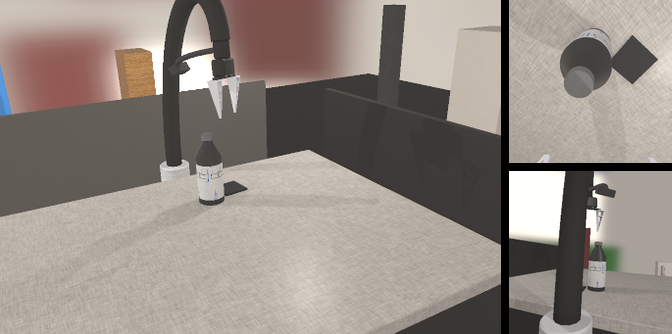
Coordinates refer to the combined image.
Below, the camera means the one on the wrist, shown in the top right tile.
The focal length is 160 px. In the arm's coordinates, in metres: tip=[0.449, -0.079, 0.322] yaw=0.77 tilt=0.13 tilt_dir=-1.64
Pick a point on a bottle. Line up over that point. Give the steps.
Bottle: pixel (588, 59)
Spot straight below the gripper: (605, 72)
Gap right in the image: about -0.021 m
Gap up in the image: about 0.068 m
Image right, in the arm's axes = (cos(yaw), sin(yaw)) = (cos(0.77), sin(0.77)) = (0.718, 0.696)
Image up, in the arm's axes = (-sin(yaw), cos(yaw)) = (-0.696, 0.718)
Move = gap right * image right + gap up * image up = -0.021 * (0.718, 0.696) + 0.068 * (-0.696, 0.718) = (-0.062, 0.034) m
Target = tip + move = (0.449, -0.079) + (-0.062, 0.034) = (0.387, -0.045) m
Distance to move = sqrt((-0.062)^2 + 0.034^2) = 0.071 m
Lined up to begin with (within 0.02 m)? 0.071 >= 0.02, so no
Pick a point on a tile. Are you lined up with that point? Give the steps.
Tile: pixel (633, 60)
Spot straight below the gripper: (605, 72)
Gap right in the image: about 0.053 m
Gap up in the image: about 0.032 m
Image right, in the arm's axes = (cos(yaw), sin(yaw)) = (cos(0.77), sin(0.77)) = (0.718, 0.696)
Image up, in the arm's axes = (-sin(yaw), cos(yaw)) = (-0.696, 0.718)
Move = gap right * image right + gap up * image up = 0.053 * (0.718, 0.696) + 0.032 * (-0.696, 0.718) = (0.016, 0.060) m
Target = tip + move = (0.449, -0.079) + (0.016, 0.060) = (0.465, -0.019) m
Distance to move = sqrt(0.016^2 + 0.060^2) = 0.062 m
Lined up (within 0.02 m)? 0.062 >= 0.02, so no
